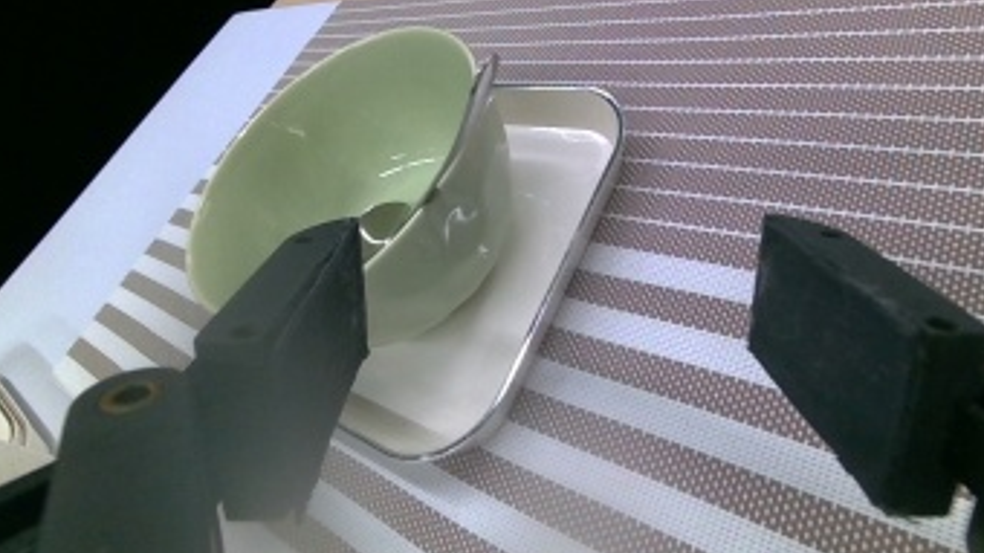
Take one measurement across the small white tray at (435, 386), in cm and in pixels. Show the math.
True span ≈ 15.0 cm
Edges: (401, 459), (580, 89)
Apparent span = sqrt((580 - 401)^2 + (459 - 89)^2) = 411 px
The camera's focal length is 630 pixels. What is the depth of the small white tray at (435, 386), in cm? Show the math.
Distance = focal length * true span / apparent span = 630 * 15.0 / 411 = 23.0 cm
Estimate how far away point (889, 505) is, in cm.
7.3
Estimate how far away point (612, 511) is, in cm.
17.0
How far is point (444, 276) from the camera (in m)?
0.196
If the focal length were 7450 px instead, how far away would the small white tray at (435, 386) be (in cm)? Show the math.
Distance = focal length * true span / apparent span = 7450 * 15.0 / 411 = 271.9 cm
